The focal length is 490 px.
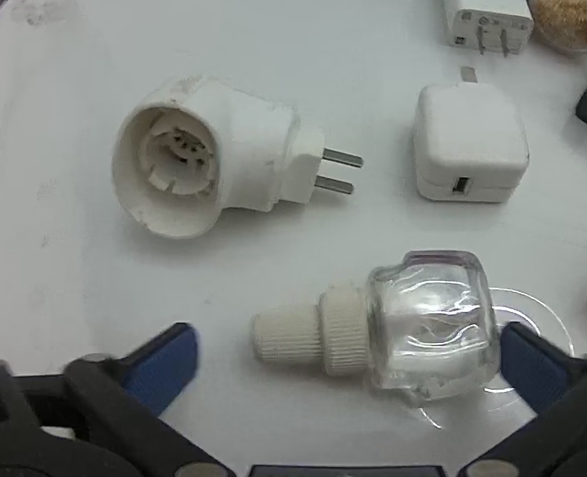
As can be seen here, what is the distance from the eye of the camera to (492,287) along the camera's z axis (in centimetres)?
17.8

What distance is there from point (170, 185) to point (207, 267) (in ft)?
0.114

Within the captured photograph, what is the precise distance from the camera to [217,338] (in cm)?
17.9

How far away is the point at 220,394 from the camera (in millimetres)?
170

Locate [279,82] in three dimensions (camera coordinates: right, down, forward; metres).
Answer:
(-0.008, -0.074, 0.229)

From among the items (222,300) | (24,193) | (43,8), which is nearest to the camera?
(222,300)

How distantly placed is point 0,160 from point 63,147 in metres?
0.040

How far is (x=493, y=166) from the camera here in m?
0.171

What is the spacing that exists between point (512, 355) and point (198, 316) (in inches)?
4.42

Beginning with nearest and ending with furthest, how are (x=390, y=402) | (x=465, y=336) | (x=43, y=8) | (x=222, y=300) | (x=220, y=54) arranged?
(x=465, y=336)
(x=390, y=402)
(x=222, y=300)
(x=220, y=54)
(x=43, y=8)

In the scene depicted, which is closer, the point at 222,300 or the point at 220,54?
the point at 222,300

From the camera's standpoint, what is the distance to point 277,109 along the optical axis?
0.561ft

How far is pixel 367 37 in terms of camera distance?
0.239m

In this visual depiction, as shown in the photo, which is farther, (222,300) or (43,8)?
(43,8)

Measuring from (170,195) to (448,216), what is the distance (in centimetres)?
10.9

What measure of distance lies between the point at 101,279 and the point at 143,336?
3.2 centimetres

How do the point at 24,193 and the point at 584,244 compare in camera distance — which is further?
the point at 24,193

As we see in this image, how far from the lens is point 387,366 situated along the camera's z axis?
14.4 cm

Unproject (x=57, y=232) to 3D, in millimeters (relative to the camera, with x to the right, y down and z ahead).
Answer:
(-106, -2, 204)

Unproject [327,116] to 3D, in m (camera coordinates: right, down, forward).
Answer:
(0.015, -0.055, 0.218)

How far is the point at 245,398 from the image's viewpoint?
0.169m

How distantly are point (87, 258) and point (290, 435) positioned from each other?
0.360 ft

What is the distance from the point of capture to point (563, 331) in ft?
0.550
